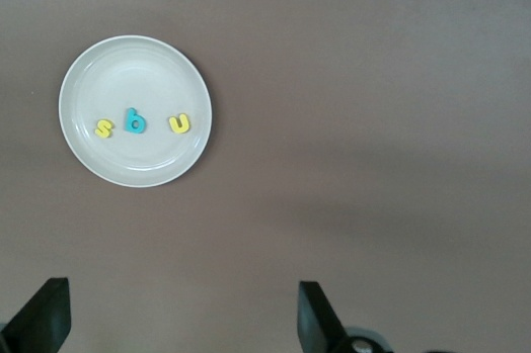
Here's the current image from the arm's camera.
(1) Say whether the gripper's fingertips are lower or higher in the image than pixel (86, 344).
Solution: higher
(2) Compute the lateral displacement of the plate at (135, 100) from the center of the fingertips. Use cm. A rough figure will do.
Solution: left 9 cm
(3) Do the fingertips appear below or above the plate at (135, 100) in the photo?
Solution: below
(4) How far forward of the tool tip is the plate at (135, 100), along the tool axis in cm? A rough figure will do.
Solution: 37 cm
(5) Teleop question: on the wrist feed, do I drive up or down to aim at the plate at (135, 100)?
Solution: up
